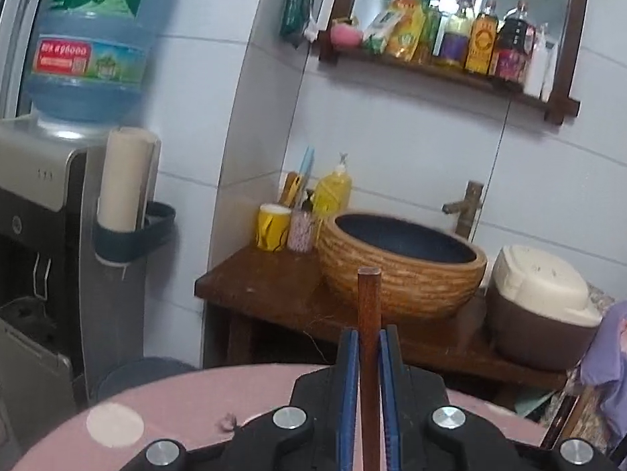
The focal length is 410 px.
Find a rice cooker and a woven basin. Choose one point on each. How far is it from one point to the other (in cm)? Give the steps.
Rice cooker: pixel (544, 321), depth ≈ 69.5 cm
Woven basin: pixel (433, 272), depth ≈ 76.9 cm
Difference across the image ≈ 21.9 cm
Depth difference = 76.9 − 69.5 = 7.4 cm
Total distance = √(difference across the image² + depth difference²) = √(21.9² + 7.4²) = 23.1 cm
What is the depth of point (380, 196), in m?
1.178
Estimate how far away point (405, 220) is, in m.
1.098
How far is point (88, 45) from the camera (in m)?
0.539
